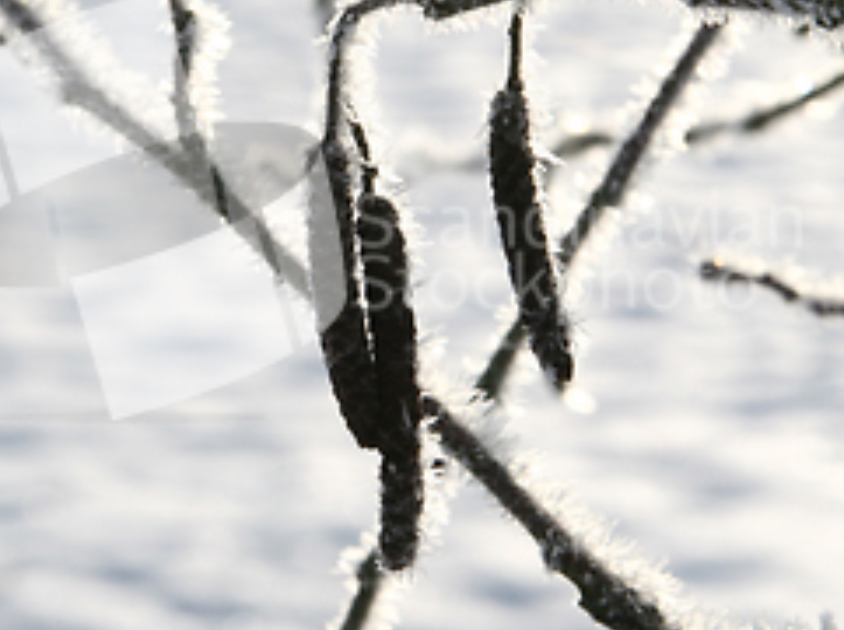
How far does the dried seed pod seen at (527, 222) extend at its longest? A rough figure will do. Say it as you would aloud.
Thirty-nine millimetres.
Please determine how far apart the hanging catkin seen at (393, 372) and the dried seed pod seen at (527, 222) are. A rough figure will do. Say it as you would aloud.
Twenty-two millimetres.
Okay, and how long is the hanging catkin seen at (393, 372)? A rough figure will do. Say it as you would aloud.
Forty-two millimetres.
